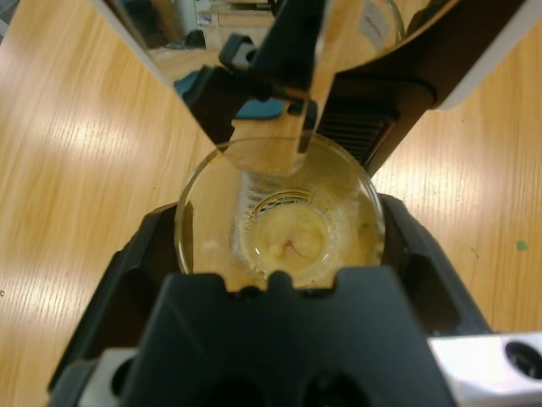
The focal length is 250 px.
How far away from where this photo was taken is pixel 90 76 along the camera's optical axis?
0.781 feet

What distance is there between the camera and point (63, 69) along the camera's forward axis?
24.4 cm

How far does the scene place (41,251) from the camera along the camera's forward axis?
0.217 meters

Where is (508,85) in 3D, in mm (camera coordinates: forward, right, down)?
(189, 180, -104)

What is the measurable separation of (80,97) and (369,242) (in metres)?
0.291

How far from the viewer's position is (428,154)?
0.622 feet

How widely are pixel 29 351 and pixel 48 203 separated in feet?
0.416

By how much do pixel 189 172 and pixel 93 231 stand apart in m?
0.097

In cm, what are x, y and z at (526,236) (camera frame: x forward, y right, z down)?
(17.3, 17.5, 1.1)

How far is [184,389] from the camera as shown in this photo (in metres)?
0.039

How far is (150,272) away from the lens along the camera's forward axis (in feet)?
0.265

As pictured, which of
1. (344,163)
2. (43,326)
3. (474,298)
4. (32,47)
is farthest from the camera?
(32,47)

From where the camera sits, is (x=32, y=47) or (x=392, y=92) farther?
(x=32, y=47)

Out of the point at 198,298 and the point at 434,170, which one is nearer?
the point at 198,298

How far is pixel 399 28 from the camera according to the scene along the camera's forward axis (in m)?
0.053

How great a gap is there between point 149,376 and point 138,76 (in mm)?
270

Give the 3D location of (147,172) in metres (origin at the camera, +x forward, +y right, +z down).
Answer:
(0.216, -0.111, -0.041)

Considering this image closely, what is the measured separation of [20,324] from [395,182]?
0.333 meters

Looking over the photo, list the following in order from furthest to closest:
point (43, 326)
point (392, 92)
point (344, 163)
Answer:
point (43, 326)
point (344, 163)
point (392, 92)

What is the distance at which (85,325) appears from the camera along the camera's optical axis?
63 millimetres

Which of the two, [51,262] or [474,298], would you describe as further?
[51,262]

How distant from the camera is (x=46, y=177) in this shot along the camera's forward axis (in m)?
0.227

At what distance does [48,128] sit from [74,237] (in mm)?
113
